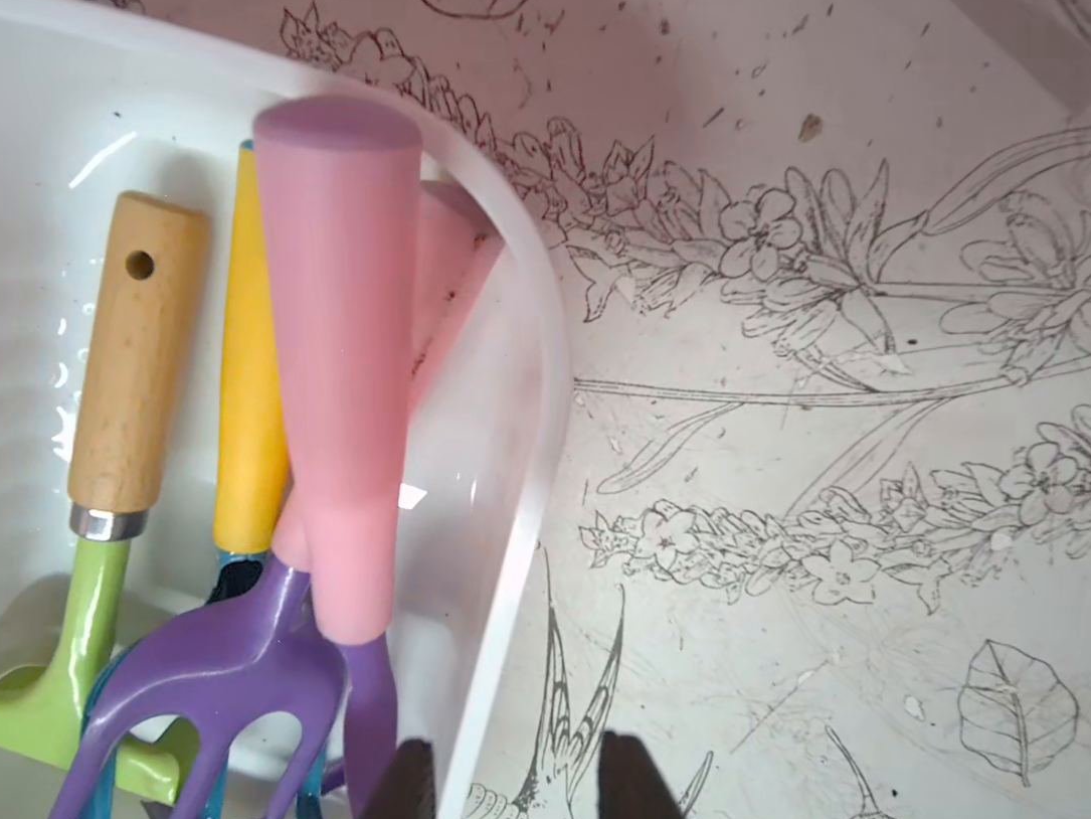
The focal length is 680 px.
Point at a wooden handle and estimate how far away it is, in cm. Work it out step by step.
Pixel: (162, 238)
Edge pixels: (111, 511), (166, 204)
Size in the image = √((166 - 111)² + (511 - 204)²) = 312 px
True size ≈ 7.9 cm
Distance from the camera = focal length · true size / size in the image = 680 · 7.9 / 312 = 17.2 cm
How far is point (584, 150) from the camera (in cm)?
17.8
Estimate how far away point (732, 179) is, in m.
0.18
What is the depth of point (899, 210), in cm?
17.3
